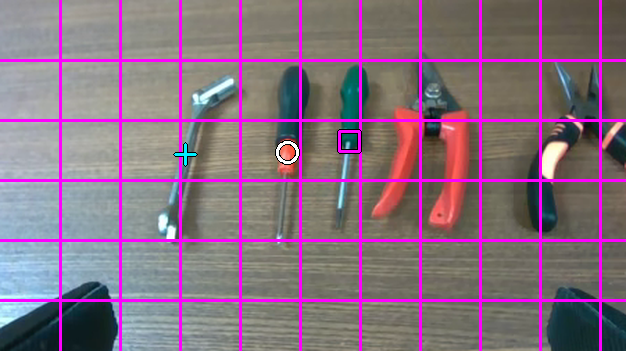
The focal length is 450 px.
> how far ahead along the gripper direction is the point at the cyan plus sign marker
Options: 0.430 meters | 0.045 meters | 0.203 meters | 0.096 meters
0.203 meters
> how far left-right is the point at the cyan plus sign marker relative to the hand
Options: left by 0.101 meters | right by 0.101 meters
left by 0.101 meters
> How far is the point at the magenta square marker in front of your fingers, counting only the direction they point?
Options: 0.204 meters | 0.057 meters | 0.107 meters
0.204 meters
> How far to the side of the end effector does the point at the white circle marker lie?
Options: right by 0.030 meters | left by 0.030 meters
left by 0.030 meters
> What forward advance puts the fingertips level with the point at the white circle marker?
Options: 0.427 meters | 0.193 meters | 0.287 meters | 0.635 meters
0.193 meters
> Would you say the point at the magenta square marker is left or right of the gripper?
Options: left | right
right
